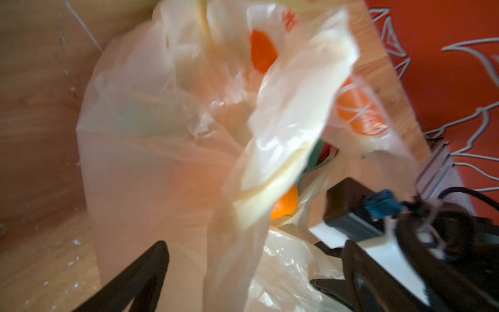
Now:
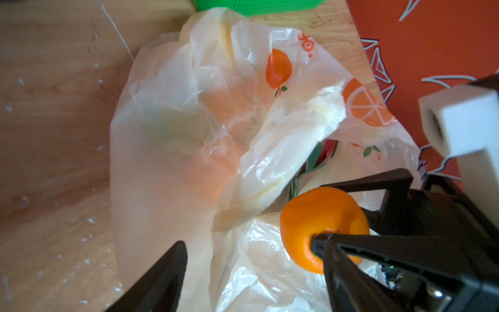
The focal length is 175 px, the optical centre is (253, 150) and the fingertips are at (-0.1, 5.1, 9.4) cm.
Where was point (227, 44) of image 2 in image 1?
[204, 24]
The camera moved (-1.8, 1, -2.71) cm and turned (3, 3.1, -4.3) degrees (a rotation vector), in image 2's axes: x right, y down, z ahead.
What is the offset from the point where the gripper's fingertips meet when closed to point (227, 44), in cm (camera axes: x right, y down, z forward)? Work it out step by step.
Match in image 1: (204, 24)
Lens distortion: small
Corrected for the turn = (204, 24) rotated by (-3, -3.1, 4.3) degrees = (205, 32)
Shift in x = 205 - 227 = -22 px
Pixels from centre = 205 - 253 = -48 px
Depth = (focal length * move right - pixels from centre * move ahead) / shift = (175 * (-1.8) - (-48) * (-2.71)) / (-22) = (-315 - 130.08) / (-22) = -445.08 / (-22) = 20.2 cm
Right of the camera ~ -3.0 cm
Down from the camera ~ -11.4 cm
Offset = (right, down, depth) - fingertips = (-3.0, -11.4, 20.2) - (-0.1, 5.1, 9.4) = (-2.9, -16.5, 10.8) cm
Between the fingers? no
